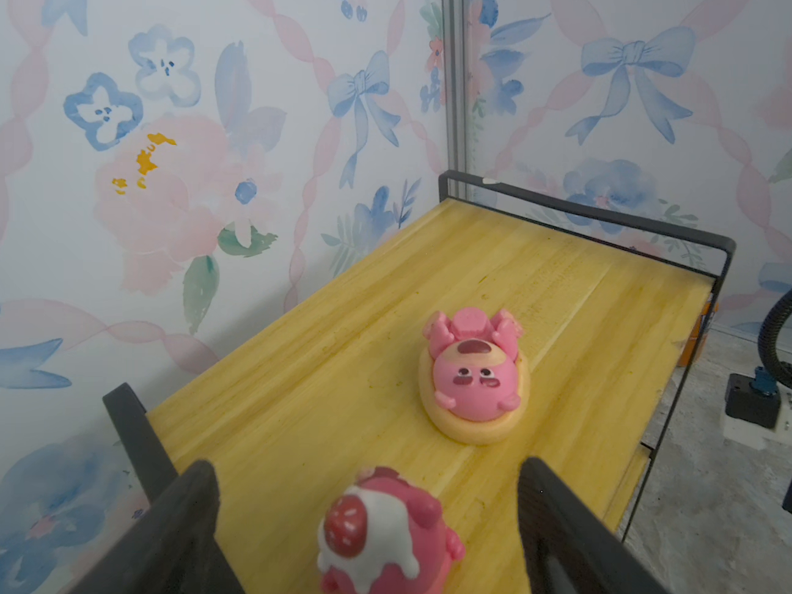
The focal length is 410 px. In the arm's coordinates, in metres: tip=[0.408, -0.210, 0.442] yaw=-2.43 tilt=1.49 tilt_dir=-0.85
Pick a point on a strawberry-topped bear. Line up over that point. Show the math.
Strawberry-topped bear: at (383, 541)
Where the gripper would land: (386, 557)
Error right in the picture ≈ 0.000 m
Error up in the picture ≈ 0.003 m
Picture right, in the arm's axes = (cos(yaw), sin(yaw)) = (cos(-2.43), sin(-2.43)) = (-0.757, -0.653)
Picture up, in the arm's axes = (-sin(yaw), cos(yaw)) = (0.653, -0.757)
Move = error right * picture right + error up * picture up = 0.000 * (-0.757, -0.653) + 0.003 * (0.653, -0.757) = (0.002, -0.002) m
Target = tip + move = (0.408, -0.210) + (0.002, -0.002) = (0.410, -0.212) m
Length of the move = sqrt(0.002^2 + (-0.002)^2) = 0.003 m
Lined up before moving (within 0.02 m)? 0.003 < 0.02, so yes
